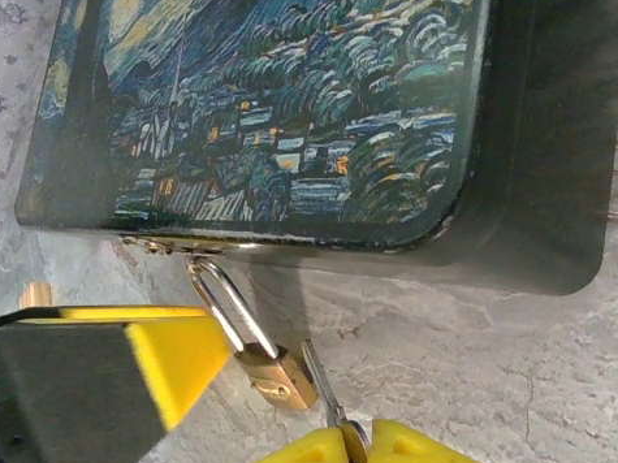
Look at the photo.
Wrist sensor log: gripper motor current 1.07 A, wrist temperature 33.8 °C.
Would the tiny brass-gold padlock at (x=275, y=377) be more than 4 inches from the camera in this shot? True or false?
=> True.
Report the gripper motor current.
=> 1.07 A
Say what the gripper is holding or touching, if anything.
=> A small metal key
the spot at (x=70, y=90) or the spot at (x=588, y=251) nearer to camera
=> The spot at (x=588, y=251).
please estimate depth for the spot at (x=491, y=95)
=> Approximately 3.2 inches.
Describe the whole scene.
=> A dark box with a swirling, Starry Night-style village painting on its lid lies on a grey, stone-like surface. A brass padlock with a long shackle hangs at the box's front edge, and a small metal key is close to it. Yellow and black gripper parts reach in from the bottom and left of the view.
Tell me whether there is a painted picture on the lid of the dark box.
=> Yes, there is.
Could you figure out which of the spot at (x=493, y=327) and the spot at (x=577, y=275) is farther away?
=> The spot at (x=493, y=327).
